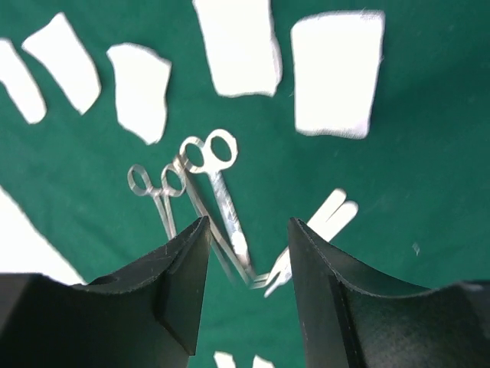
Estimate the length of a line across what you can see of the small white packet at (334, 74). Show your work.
Actual span: about 4.8 cm
Edges: (295, 74), (377, 74)
Span in the image = 377 - 295 = 82 px
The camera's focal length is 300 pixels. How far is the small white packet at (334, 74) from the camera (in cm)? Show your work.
Depth = focal length * actual span / span in the image = 300 * 4.8 / 82 = 17.6 cm
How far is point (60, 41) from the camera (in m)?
0.247
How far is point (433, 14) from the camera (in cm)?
14.8
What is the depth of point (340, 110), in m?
0.185
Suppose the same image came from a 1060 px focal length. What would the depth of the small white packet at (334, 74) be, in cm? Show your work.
Depth = focal length * actual span / span in the image = 1060 * 4.8 / 82 = 62.0 cm
